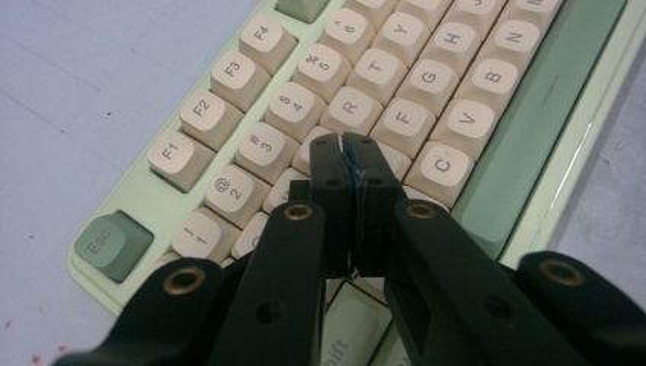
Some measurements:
Q1. distance camera pixel (244, 194)
Use inches.
A1. 4.4 inches.

Q2. Pixel (271, 124) and pixel (26, 224): how much farther off is the second one? Use inches.
A2. 1.7 inches.

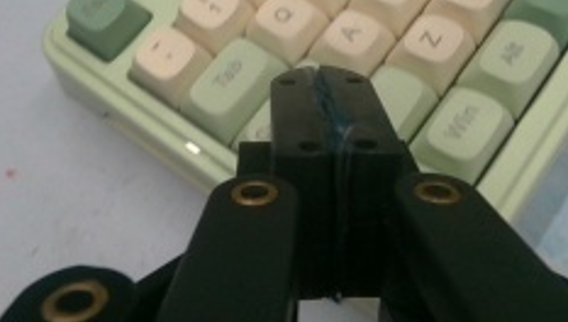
Q3. distance camera pixel (23, 91)
Use inches.
A3. 7.6 inches.

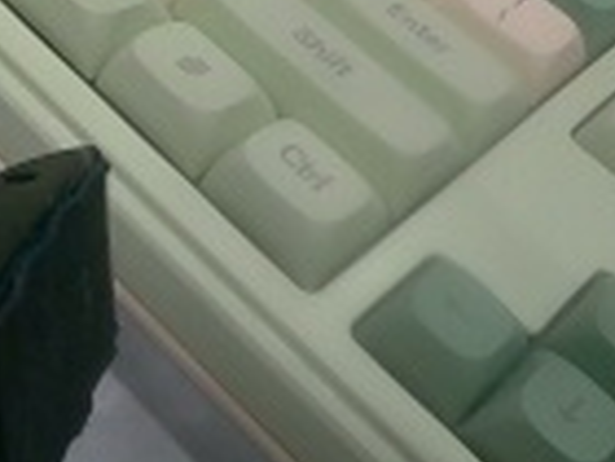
Q4. distance camera pixel (595, 301)
Use inches.
A4. 5.3 inches.

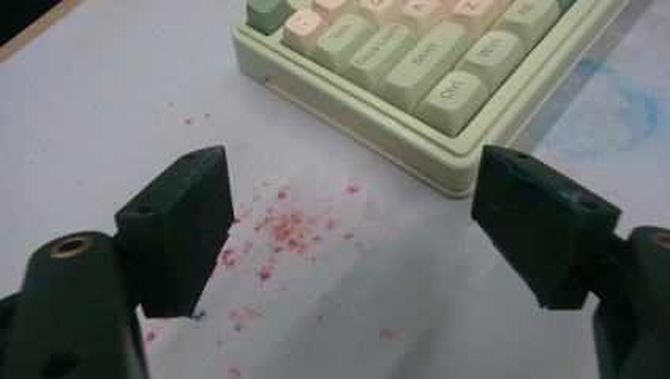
Q5. distance camera pixel (643, 251)
Use inches.
A5. 2.6 inches.

